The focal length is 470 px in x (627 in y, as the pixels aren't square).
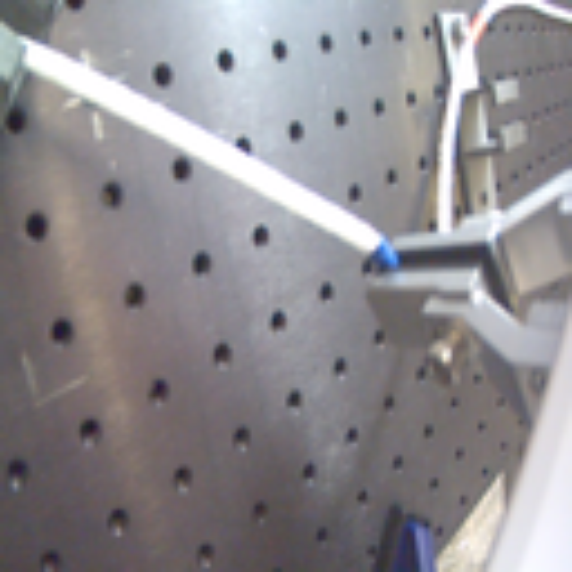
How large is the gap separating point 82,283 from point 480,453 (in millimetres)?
232

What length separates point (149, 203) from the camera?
0.14 m

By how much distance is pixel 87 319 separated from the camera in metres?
0.13

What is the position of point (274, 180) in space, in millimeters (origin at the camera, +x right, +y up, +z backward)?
(-4, 19, -111)

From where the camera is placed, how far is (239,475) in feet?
0.54

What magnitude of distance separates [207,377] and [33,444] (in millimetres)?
60

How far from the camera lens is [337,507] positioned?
192 millimetres

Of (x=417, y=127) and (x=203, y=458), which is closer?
(x=203, y=458)

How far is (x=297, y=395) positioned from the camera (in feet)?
0.59

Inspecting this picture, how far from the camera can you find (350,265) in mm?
193

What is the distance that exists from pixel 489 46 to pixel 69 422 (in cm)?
27.4

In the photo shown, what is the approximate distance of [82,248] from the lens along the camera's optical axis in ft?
0.43

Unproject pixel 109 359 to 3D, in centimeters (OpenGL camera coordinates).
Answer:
(-5.5, -1.6, -13.6)

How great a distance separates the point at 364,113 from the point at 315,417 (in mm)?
99

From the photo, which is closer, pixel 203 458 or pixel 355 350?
pixel 203 458

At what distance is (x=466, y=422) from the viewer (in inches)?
9.82

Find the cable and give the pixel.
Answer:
(203, 140)

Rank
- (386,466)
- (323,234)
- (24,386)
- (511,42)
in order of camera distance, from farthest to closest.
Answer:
(511,42) > (386,466) > (323,234) > (24,386)
